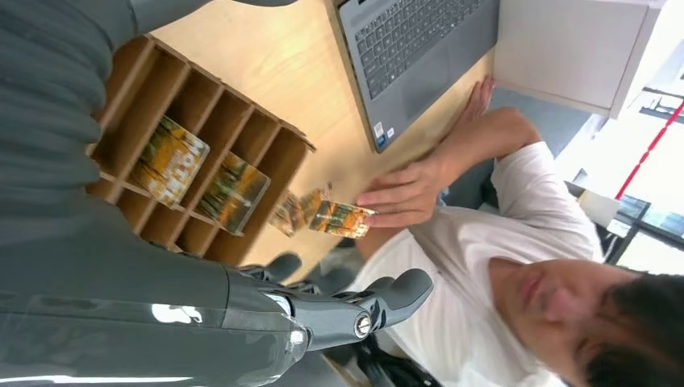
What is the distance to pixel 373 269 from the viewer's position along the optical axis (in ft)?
1.68

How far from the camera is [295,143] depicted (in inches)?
11.11

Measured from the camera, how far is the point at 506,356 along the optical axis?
1.443ft

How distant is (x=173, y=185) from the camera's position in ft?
0.78
